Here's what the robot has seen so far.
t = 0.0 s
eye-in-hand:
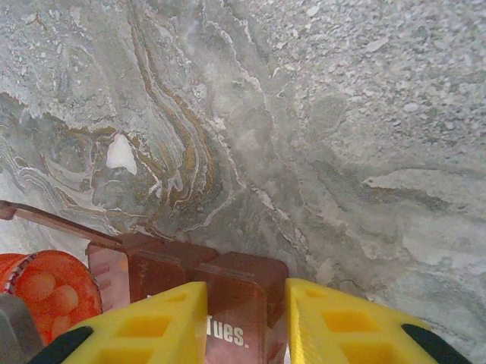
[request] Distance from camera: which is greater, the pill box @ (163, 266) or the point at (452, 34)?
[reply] pill box @ (163, 266)
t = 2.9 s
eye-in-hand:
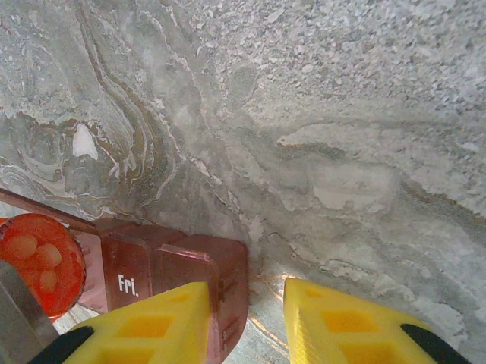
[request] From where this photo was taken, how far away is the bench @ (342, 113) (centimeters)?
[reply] 8.8
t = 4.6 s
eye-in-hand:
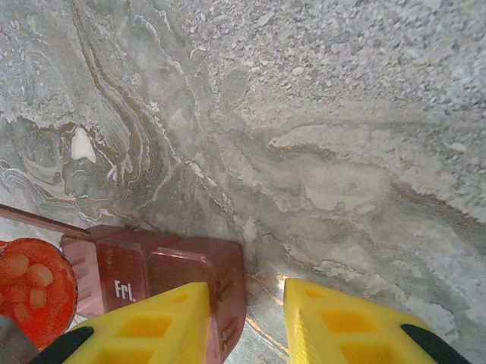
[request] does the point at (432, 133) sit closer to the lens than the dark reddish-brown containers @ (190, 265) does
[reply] Yes
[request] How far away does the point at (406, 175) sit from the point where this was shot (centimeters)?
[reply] 8.1
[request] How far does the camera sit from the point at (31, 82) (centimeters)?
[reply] 17.1
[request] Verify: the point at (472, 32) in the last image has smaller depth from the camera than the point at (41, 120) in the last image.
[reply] Yes
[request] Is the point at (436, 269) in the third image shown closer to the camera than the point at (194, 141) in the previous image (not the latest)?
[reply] Yes
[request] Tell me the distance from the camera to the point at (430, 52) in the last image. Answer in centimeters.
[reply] 7.4
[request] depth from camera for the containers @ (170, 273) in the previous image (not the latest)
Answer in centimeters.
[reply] 10.5
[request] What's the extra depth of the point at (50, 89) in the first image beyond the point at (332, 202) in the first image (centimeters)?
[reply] 7.0
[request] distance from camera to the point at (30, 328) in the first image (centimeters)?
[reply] 8.9
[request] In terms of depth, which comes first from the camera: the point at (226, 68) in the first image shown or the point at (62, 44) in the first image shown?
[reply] point at (226, 68) in the first image shown
